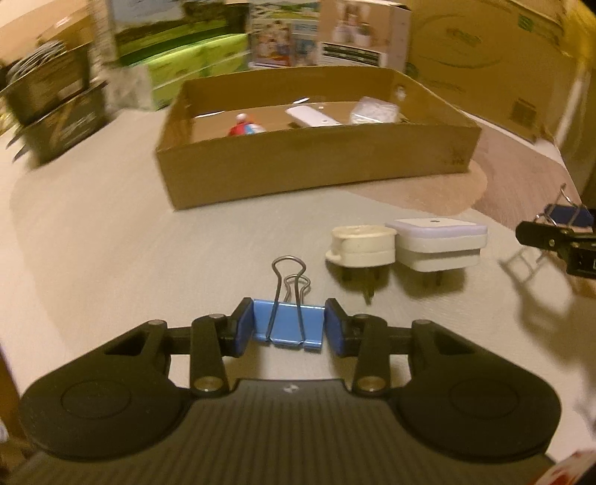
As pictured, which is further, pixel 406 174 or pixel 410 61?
pixel 410 61

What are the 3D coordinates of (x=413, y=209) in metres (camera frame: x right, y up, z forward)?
(0.112, 0.025, 0.238)

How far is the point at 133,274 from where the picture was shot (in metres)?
0.19

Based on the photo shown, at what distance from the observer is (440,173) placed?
0.28 meters

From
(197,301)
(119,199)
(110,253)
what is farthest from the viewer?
(119,199)

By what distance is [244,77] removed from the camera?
341mm

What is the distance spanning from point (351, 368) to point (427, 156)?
217 mm

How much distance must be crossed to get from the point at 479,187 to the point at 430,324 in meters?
0.26

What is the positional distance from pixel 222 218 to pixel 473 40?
528 mm

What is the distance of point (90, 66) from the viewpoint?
324mm

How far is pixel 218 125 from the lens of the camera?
1.129ft

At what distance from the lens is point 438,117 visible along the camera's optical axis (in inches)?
11.96

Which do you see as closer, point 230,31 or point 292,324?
point 292,324

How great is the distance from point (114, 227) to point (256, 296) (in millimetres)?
156

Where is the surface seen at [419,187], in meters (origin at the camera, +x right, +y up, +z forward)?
(0.131, 0.051, 0.261)

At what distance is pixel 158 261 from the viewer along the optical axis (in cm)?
19.9

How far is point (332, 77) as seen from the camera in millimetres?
366

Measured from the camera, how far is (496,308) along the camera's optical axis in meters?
0.17

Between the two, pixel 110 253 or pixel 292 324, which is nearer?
pixel 292 324

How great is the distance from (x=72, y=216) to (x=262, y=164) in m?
0.22

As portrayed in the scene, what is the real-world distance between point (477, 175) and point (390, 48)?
0.792 feet

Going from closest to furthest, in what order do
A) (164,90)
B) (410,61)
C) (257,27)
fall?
(164,90), (410,61), (257,27)

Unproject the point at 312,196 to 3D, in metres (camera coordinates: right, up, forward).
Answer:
(0.019, 0.036, 0.247)
